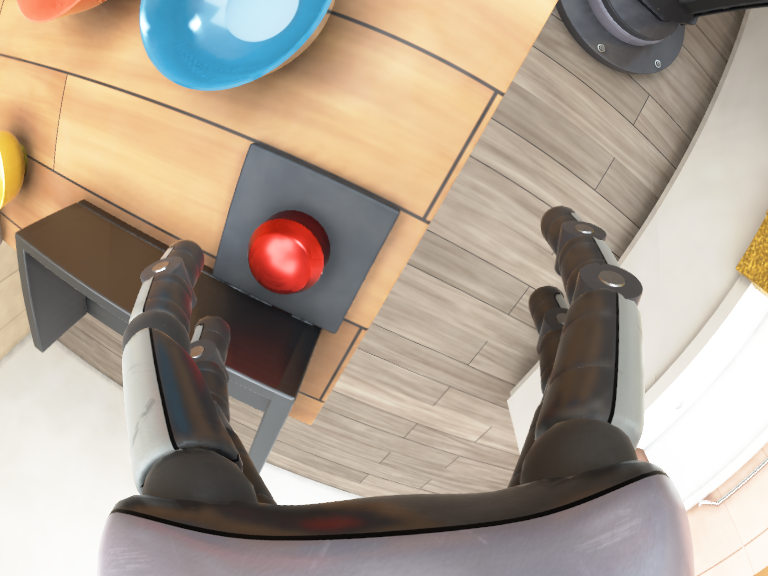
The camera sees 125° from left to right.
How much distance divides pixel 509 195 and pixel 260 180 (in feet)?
3.065

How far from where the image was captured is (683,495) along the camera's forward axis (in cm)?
99.8

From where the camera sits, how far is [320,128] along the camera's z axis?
0.188 meters

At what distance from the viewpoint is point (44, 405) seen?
1.197 m

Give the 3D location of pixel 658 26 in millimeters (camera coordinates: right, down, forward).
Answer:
(753, -718, 560)

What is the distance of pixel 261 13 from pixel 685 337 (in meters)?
0.940

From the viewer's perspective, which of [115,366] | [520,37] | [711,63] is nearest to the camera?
[520,37]

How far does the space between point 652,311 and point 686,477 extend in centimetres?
112.1

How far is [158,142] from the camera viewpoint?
0.638 feet

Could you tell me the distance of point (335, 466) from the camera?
1698mm

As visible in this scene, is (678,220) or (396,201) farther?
(678,220)

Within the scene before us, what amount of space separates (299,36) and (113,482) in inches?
77.29

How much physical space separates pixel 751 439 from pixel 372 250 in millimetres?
1805

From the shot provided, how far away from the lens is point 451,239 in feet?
3.508

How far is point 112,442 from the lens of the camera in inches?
52.26

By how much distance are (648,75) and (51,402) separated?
2.992 meters

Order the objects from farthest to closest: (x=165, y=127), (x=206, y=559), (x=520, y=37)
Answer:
(x=165, y=127) → (x=520, y=37) → (x=206, y=559)

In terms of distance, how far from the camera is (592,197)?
3.139ft

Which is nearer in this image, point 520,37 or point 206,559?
point 206,559

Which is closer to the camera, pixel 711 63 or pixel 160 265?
pixel 160 265

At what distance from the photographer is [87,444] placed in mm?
1226

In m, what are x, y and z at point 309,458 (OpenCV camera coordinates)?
(-0.394, 0.901, 1.683)

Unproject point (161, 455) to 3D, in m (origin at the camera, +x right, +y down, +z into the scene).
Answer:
(-0.034, 0.025, 0.042)
